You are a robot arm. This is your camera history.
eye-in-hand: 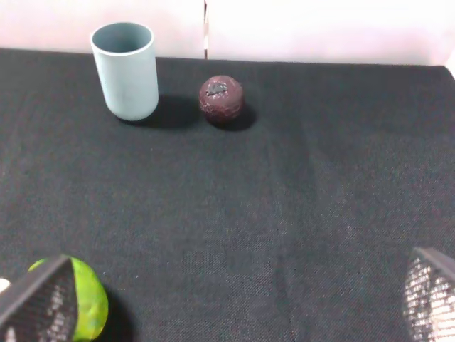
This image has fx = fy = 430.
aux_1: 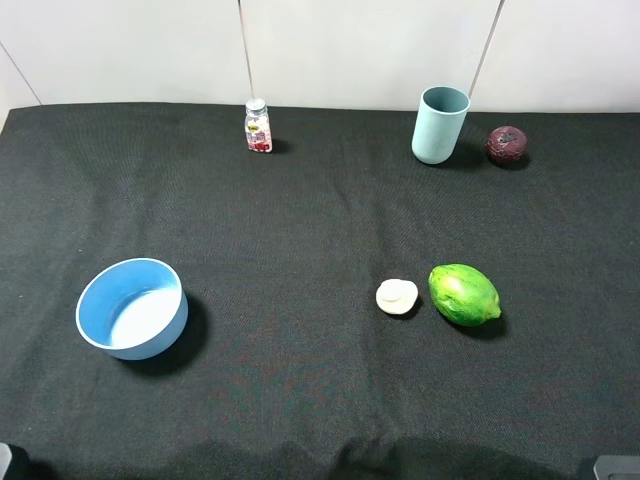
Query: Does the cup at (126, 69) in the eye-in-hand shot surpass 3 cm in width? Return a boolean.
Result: true
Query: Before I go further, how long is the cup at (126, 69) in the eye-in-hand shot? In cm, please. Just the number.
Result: 11.7
